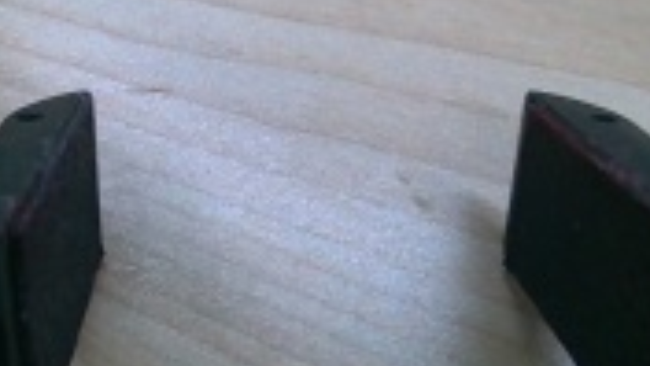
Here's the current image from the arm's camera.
<question>From the camera's point of view, which is nearer: point (197, 27) or point (57, 109)?
A: point (57, 109)
B: point (197, 27)</question>
<answer>A</answer>
<question>How far away does point (485, 190) sit from the point where this was shot?
A: 11.7 cm
B: 7.8 cm</question>
<answer>A</answer>
<question>Report the depth value at point (467, 312).
A: 4.0 cm
B: 2.4 cm
C: 10.9 cm
D: 6.6 cm</question>
<answer>C</answer>
<question>What's the range from the camera to point (448, 316)?
A: 10.8 cm
B: 5.7 cm</question>
<answer>A</answer>
<question>Depth reading at point (330, 231)?
A: 5.3 cm
B: 11.2 cm</question>
<answer>B</answer>
